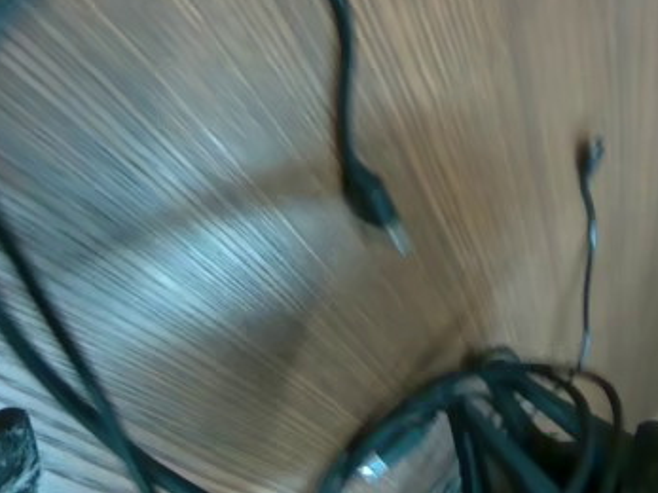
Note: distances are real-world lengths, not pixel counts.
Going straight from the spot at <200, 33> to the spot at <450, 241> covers fifteen centimetres.
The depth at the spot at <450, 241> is twenty-five centimetres.
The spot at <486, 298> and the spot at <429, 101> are fourteen centimetres apart.
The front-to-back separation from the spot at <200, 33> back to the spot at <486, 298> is seventeen centimetres.
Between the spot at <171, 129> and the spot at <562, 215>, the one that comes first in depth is the spot at <171, 129>.
